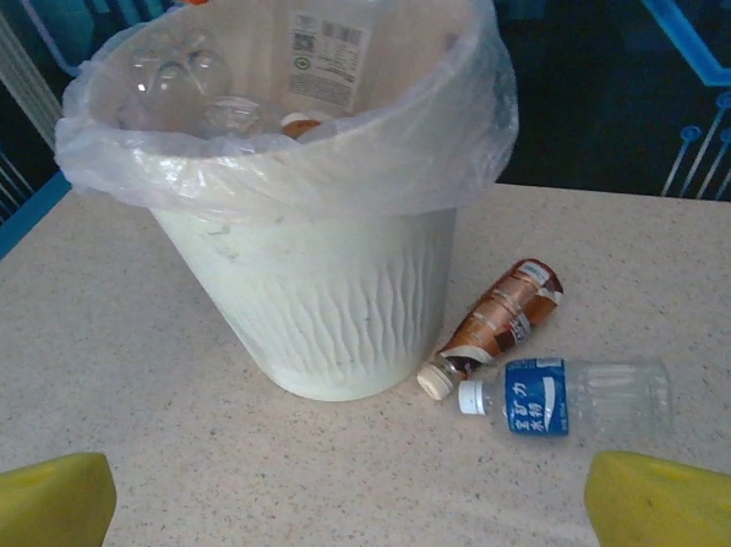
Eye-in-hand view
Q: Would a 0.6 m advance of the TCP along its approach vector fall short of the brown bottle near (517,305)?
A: no
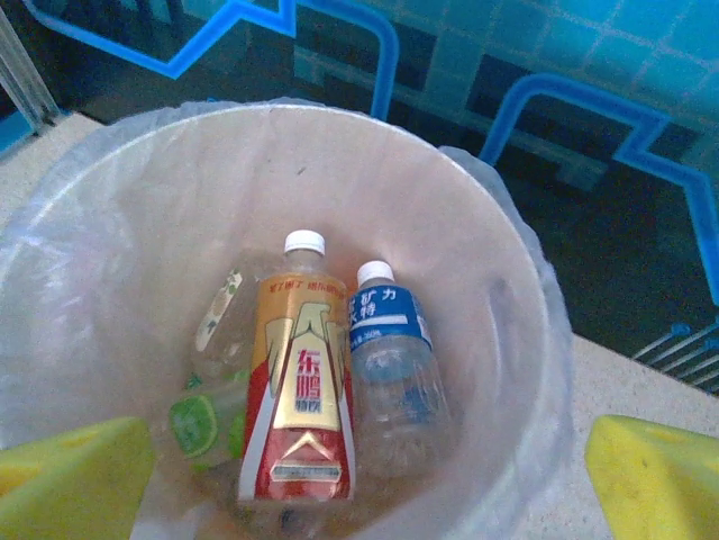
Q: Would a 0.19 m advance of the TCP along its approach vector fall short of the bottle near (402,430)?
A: no
